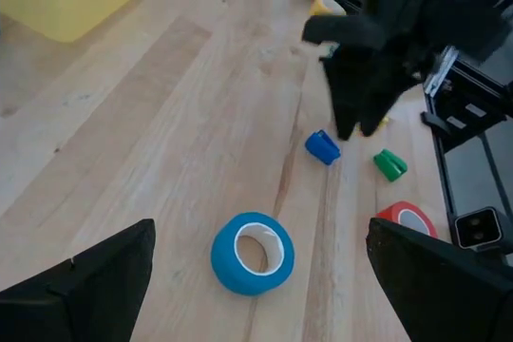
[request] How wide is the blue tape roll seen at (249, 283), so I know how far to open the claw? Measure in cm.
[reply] 6.0 centimeters
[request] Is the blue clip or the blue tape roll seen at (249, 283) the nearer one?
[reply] The closer one is the blue tape roll.
